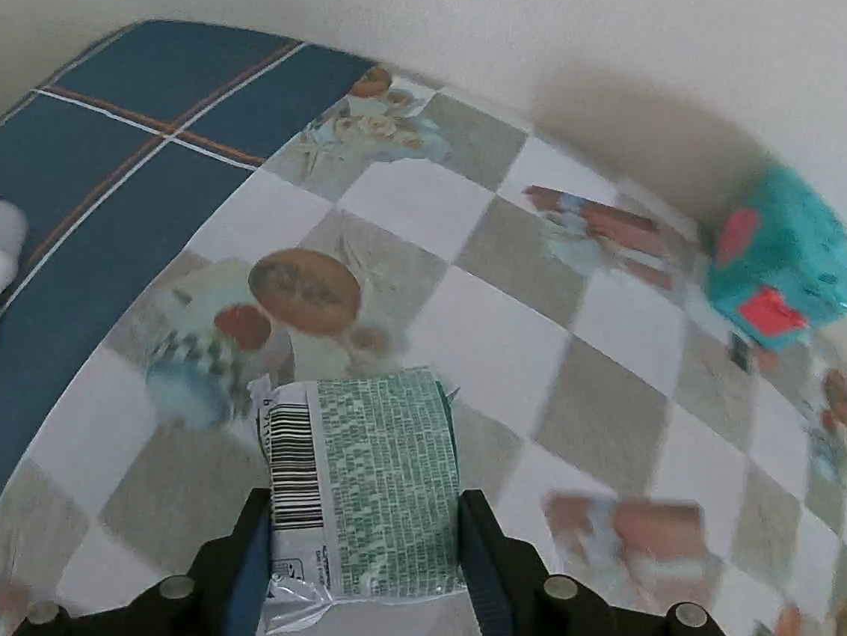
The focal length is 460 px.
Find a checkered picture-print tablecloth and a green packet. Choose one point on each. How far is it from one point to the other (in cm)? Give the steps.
Checkered picture-print tablecloth: at (626, 348), depth ≈ 20.3 cm
Green packet: at (372, 475), depth ≈ 11.1 cm
Difference across the image ≈ 13.6 cm
Depth difference = 20.3 - 11.1 = 9.2 cm
Straight-line distance = sqrt(difference across the image^2 + depth difference^2) = sqrt(13.6^2 + 9.2^2) = 16.4 cm
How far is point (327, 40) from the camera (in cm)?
28.1
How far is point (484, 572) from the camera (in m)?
0.085
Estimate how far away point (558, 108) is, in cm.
24.5
